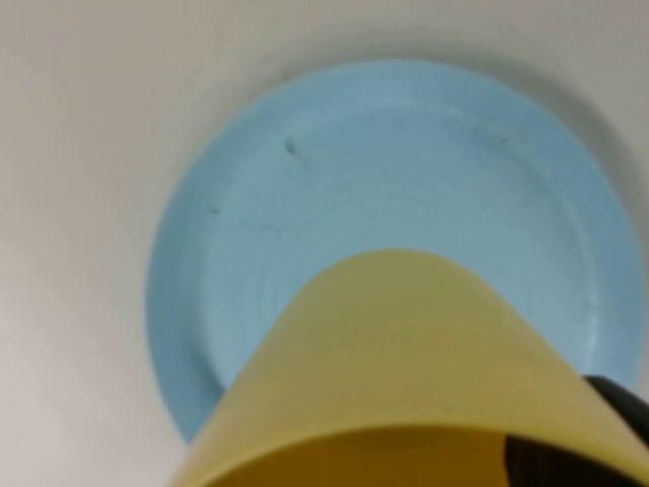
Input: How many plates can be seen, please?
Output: One plate
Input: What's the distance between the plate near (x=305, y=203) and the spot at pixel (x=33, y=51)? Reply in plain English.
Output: Best guess: 138 mm.
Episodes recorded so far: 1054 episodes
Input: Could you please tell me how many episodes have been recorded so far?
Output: So far, 1054 episodes have been recorded.
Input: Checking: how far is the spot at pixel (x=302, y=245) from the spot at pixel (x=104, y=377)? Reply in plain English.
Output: 107 mm
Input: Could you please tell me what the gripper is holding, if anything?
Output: A yellow cup
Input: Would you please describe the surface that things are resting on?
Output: Things are resting on a plain, smooth, whitish surface.
